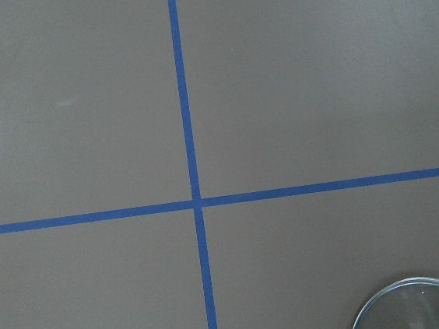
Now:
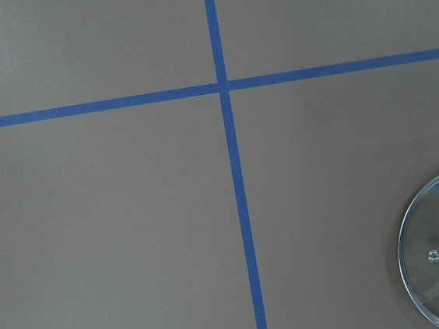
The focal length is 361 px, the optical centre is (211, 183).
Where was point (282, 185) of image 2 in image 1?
[246, 292]
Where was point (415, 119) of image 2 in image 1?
[362, 236]
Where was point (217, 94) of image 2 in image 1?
[192, 210]
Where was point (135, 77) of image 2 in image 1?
[122, 193]
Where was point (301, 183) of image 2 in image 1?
[263, 291]
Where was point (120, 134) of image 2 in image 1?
[105, 242]
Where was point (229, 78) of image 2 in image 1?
[202, 197]
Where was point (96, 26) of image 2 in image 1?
[90, 148]
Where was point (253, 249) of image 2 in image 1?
out of view
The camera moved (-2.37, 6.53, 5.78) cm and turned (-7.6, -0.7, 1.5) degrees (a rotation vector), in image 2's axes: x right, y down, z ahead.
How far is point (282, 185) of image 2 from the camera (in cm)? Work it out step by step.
Same point in image 1: (246, 292)
Lens distortion: small
Without the rotation = (246, 292) rotated by (7.6, 0.7, -1.5) degrees = (251, 241)
Disparity in y = 241 - 185 = 56 px
Pixels from centre = 241 - 183 = 58 px
Depth = (focal length × move down - pixels from centre × move ahead) / disparity = (361 × 6.53 - 58 × 5.78) / 56 = (2357.33 - 335.24) / 56 = 2022.09 / 56 = 36.1 cm
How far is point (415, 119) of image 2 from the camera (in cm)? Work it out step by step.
Same point in image 1: (362, 236)
Lens distortion: small
Without the rotation = (362, 236) rotated by (7.6, 0.7, -1.5) degrees = (366, 184)
Disparity in y = 184 - 119 = 65 px
Pixels from centre = 184 - 183 = 1 px
Depth = (focal length × move down - pixels from centre × move ahead) / disparity = (361 × 6.53 - 1 × 5.78) / 65 = (2357.33 - 5.78) / 65 = 2351.55 / 65 = 36.2 cm
